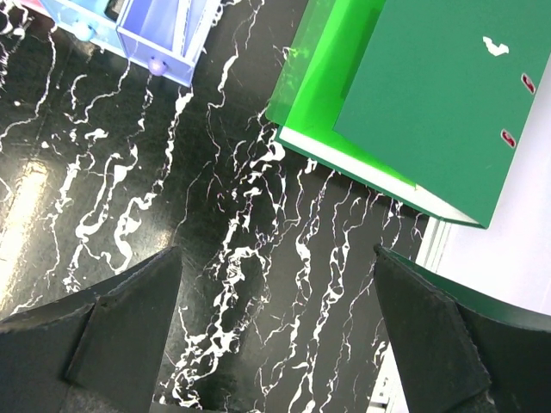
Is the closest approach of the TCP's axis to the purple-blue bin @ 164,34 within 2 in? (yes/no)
no
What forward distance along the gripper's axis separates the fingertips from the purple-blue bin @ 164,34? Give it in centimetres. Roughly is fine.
32 cm
